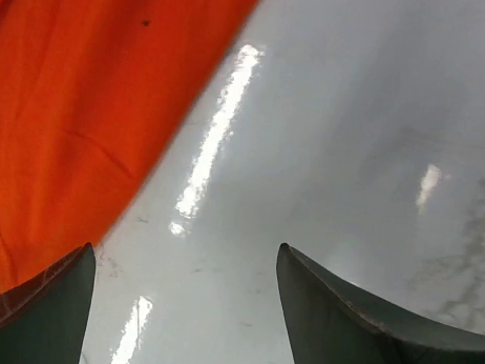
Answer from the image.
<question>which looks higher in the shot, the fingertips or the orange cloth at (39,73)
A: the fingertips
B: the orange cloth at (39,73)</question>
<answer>B</answer>
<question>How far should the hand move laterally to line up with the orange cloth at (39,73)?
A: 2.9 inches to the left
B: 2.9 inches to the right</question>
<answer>A</answer>
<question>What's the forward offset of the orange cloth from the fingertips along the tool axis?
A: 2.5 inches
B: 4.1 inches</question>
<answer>B</answer>
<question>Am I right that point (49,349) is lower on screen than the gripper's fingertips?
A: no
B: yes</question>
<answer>B</answer>
